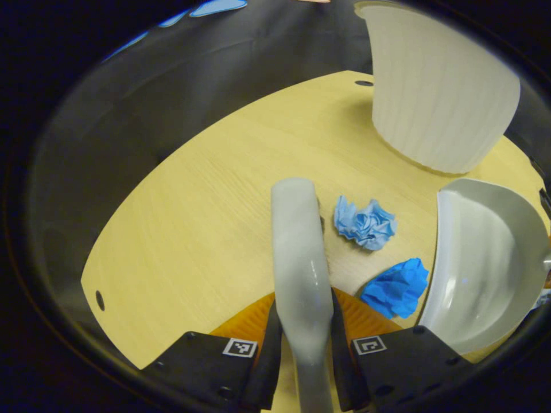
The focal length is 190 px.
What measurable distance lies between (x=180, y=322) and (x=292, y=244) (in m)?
0.169

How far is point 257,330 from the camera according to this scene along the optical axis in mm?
83

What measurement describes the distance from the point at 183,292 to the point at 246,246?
0.317 feet

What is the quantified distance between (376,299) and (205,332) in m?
0.168

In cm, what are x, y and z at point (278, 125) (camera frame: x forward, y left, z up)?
(26.7, -0.1, 14.5)

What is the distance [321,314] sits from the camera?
93 millimetres

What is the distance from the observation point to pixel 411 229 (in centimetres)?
14.5

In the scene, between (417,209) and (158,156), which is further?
(158,156)

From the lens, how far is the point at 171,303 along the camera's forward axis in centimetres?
15.9

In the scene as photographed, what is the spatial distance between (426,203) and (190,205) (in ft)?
0.933

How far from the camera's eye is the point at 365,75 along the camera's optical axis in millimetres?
353

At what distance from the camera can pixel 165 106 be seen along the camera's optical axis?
0.235 meters

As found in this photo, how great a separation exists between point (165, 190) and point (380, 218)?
289 mm

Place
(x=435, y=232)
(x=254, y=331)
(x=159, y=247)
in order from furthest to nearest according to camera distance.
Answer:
(x=159, y=247) > (x=435, y=232) > (x=254, y=331)

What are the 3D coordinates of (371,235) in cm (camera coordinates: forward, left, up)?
(13.6, -7.9, -2.8)

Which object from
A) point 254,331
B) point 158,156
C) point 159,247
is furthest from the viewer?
point 158,156

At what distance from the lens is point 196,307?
0.500ft

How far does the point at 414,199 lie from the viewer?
0.524 feet

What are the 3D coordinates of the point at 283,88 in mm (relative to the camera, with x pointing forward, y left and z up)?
(352, -7, 317)

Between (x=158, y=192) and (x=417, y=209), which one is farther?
(x=158, y=192)

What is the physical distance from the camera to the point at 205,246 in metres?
0.186

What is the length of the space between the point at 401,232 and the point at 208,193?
0.227 meters

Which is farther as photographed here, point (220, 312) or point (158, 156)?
point (158, 156)
